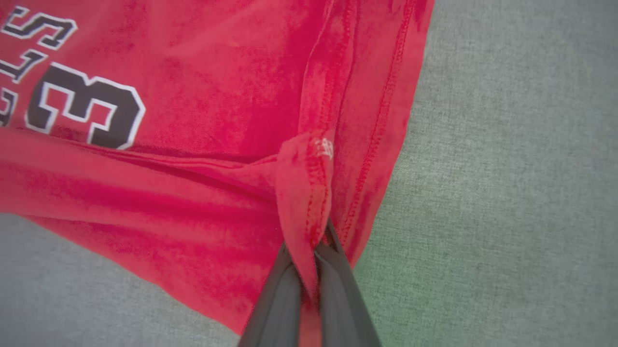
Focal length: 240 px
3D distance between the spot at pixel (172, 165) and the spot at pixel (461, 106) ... 17 cm
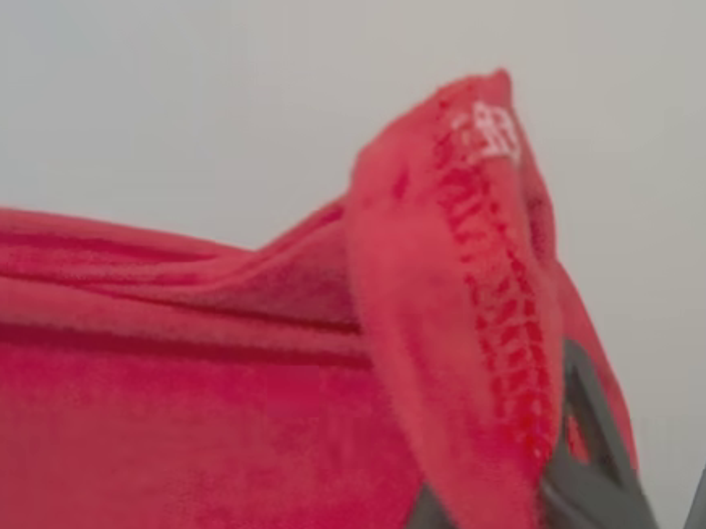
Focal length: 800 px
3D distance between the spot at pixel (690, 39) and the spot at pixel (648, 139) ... 7 cm
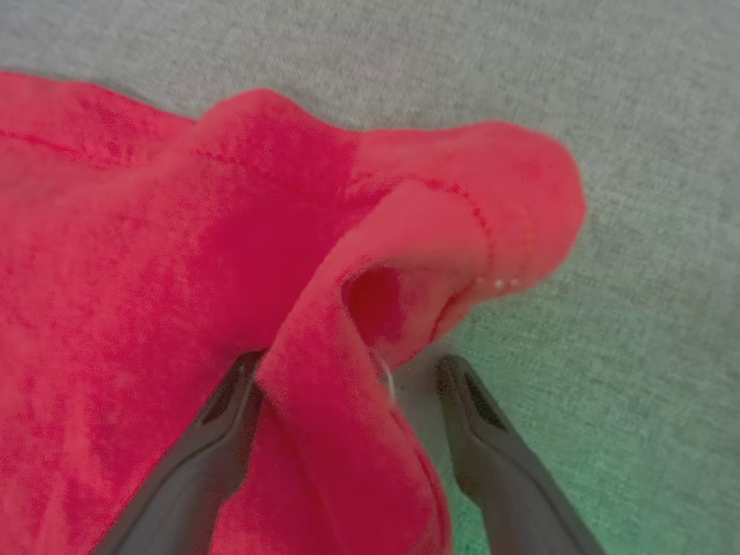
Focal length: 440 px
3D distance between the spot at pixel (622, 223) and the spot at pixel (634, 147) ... 2 cm
